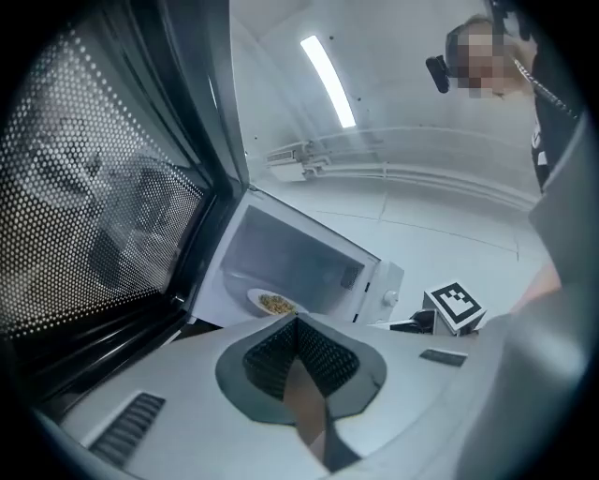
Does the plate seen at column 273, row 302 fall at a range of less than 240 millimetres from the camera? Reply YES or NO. NO
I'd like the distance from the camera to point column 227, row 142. 100 millimetres
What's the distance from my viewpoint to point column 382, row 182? 2411 millimetres
